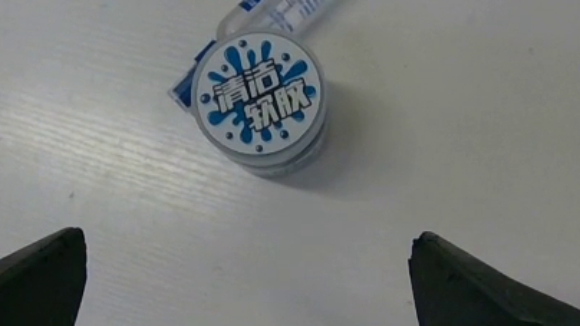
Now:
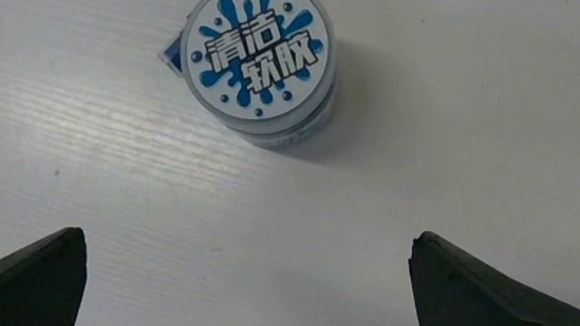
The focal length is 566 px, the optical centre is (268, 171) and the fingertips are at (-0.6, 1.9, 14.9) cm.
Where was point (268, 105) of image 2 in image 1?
[268, 142]
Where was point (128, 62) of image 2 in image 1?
[139, 97]
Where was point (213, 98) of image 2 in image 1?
[219, 135]
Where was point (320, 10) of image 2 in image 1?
[314, 59]
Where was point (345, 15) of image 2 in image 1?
[335, 59]
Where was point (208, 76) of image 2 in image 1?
[215, 116]
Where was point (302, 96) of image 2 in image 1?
[297, 135]
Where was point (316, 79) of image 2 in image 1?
[310, 120]
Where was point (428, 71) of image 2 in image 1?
[409, 109]
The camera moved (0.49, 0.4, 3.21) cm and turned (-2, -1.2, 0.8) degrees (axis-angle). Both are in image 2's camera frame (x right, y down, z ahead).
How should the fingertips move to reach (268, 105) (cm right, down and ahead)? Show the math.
Match in image 1: (268, 142)
Lens distortion: small
Without the rotation = (268, 142) rotated by (2, 1.2, -0.8) degrees = (279, 122)
Parallax in y = 122 - 105 = 17 px
Pixels from centre = 122 - 171 = -49 px
Depth = (focal length × move down - pixels from centre × move ahead) / parallax = (566 × 0.4 - (-49) × 3.21) / 17 = (226.4 - (-157.29)) / 17 = 383.69 / 17 = 22.6 cm
Right of the camera = (x - centre x) × depth / focal length = (268 - 268) × 22.6 / 566 = 0.0 cm
Down from the camera = (y - centre y) × depth / focal length = (105 - 171) × 22.6 / 566 = -2.6 cm
Offset = (right, down, depth) - fingertips = (0.0, -2.6, 22.6) - (-0.6, 1.9, 14.9) = (0.6, -4.5, 7.7) cm
Between the fingers? no
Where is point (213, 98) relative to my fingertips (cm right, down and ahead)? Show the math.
Match in image 1: (219, 135)
Lens distortion: small
Without the rotation = (219, 135) rotated by (2, 1.2, -0.8) degrees = (230, 116)
Parallax in y = 116 - 98 = 18 px
Pixels from centre = 116 - 171 = -55 px
Depth = (focal length × move down - pixels from centre × move ahead) / parallax = (566 × 0.4 - (-55) × 3.21) / 18 = (226.4 - (-176.55)) / 18 = 402.95 / 18 = 22.4 cm
Right of the camera = (x - centre x) × depth / focal length = (213 - 268) × 22.4 / 566 = -2.2 cm
Down from the camera = (y - centre y) × depth / focal length = (98 - 171) × 22.4 / 566 = -2.9 cm
Offset = (right, down, depth) - fingertips = (-2.2, -2.9, 22.4) - (-0.6, 1.9, 14.9) = (-1.6, -4.8, 7.5) cm
Between the fingers? no
